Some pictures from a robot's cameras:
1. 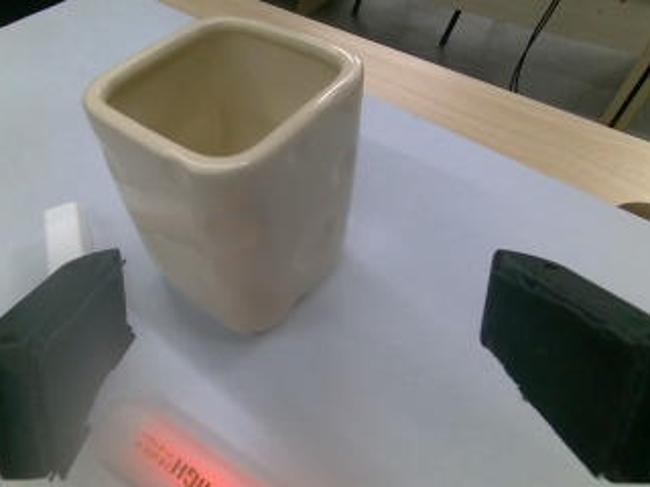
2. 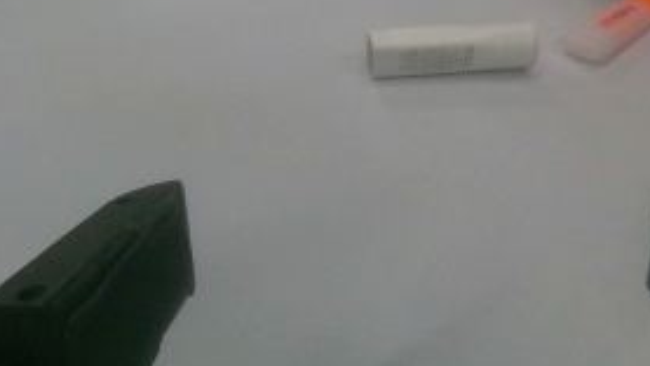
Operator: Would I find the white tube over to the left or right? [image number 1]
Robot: left
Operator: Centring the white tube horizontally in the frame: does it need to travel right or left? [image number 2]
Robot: left
